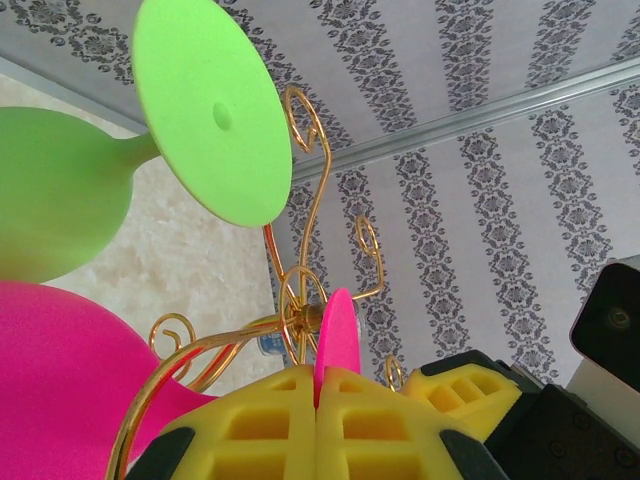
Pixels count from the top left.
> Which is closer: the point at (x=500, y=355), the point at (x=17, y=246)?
The point at (x=17, y=246).
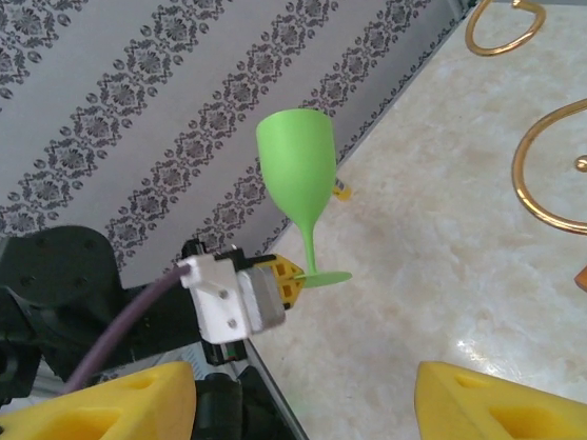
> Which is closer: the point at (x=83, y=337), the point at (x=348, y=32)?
The point at (x=83, y=337).
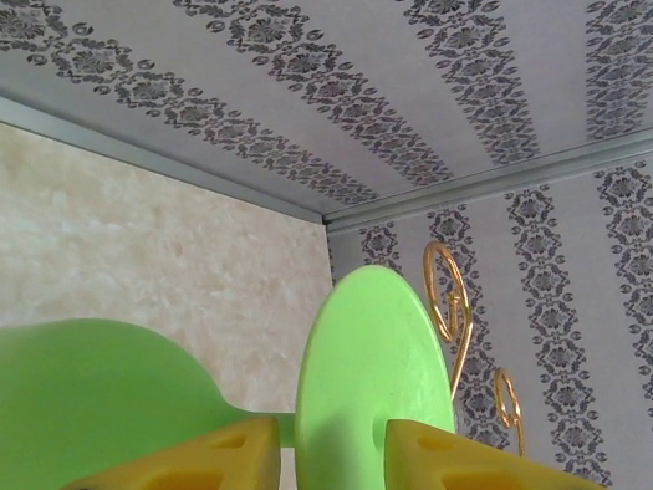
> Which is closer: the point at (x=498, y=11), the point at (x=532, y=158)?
The point at (x=498, y=11).
